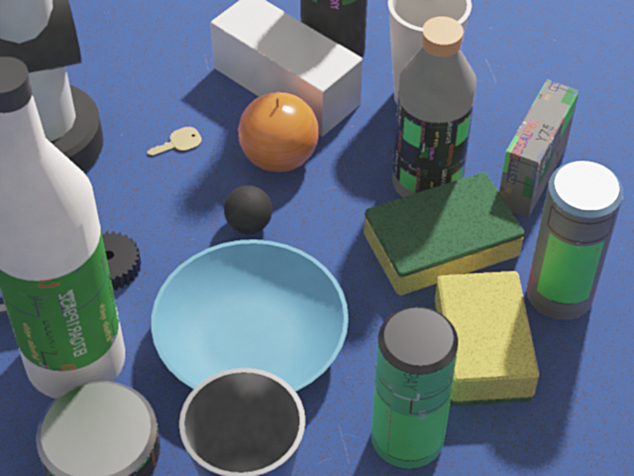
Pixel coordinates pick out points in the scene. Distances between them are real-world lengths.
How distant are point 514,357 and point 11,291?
0.363m

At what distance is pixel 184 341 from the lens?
3.289ft

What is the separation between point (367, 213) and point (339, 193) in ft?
0.195

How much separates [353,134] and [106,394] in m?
0.343

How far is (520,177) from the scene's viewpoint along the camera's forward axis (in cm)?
105.8

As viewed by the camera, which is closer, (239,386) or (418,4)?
(239,386)

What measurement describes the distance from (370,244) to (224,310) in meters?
0.134

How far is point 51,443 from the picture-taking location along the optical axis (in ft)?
3.011

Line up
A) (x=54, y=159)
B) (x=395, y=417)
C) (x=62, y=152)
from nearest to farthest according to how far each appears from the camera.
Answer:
1. (x=54, y=159)
2. (x=395, y=417)
3. (x=62, y=152)

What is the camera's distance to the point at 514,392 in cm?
96.7

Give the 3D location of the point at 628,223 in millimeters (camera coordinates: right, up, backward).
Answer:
(258, 12, -1087)

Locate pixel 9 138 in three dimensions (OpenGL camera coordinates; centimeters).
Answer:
(-18.5, 6.0, -78.9)

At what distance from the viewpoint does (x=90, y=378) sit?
38.02 inches

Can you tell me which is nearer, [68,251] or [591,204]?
[68,251]

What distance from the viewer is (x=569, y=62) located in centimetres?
120.6

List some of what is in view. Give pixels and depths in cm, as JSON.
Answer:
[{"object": "sponge", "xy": [442, 232], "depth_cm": 104.2}, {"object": "bottle", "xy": [52, 253], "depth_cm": 84.5}]

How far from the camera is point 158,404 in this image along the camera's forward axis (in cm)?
97.9

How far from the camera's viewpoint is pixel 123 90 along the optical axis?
118.2cm
